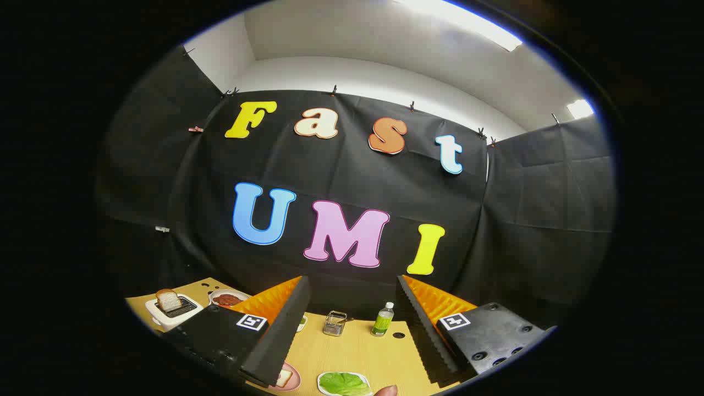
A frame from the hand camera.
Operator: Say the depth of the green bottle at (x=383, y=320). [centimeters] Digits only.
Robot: 55.0
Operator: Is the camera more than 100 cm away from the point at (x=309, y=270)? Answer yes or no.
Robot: no
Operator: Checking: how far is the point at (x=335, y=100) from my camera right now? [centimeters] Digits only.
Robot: 88.4
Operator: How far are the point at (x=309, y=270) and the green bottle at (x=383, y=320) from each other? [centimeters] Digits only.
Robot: 41.0
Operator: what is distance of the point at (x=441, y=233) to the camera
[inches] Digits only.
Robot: 33.2
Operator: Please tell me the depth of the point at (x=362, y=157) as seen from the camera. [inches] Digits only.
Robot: 33.4
